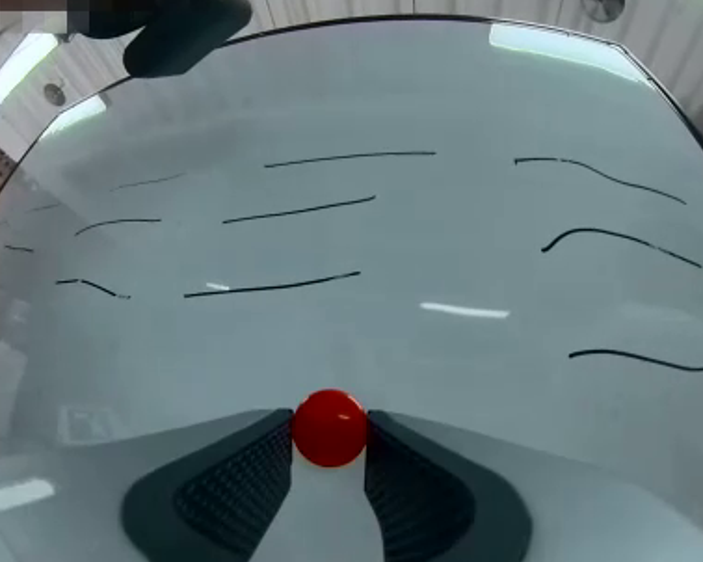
### What's the camera depth reading for the small round red magnet at column 331, row 428?
10 cm

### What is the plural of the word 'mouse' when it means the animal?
The plural of 'mouse' is 'mice'.

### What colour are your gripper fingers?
My gripper fingers are a dark, nearly black colour.

### Which one is farther, camera-wise: the whiteboard at column 475, row 233 or the spot at column 371, row 19?
the spot at column 371, row 19

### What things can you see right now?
I can see my two gripper fingers, a round red object between them, a glossy pale board with dark strokes on it, and some bright lights.

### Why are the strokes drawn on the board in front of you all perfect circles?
They aren't circles; they are separate straight and curvy lines.

